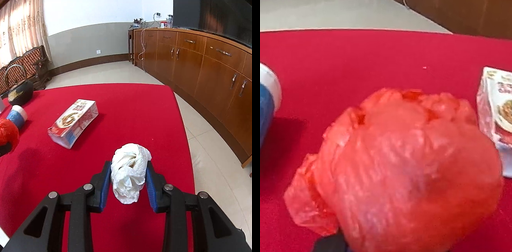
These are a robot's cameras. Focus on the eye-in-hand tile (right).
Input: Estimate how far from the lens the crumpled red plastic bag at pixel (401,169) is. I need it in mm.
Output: 76mm
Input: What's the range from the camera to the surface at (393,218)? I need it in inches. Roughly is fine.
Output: 3in
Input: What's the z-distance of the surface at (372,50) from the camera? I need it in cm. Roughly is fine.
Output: 35cm
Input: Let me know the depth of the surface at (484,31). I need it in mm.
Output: 1364mm
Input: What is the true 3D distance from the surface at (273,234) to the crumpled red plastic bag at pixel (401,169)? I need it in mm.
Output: 126mm
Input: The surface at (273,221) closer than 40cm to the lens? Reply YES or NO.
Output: YES
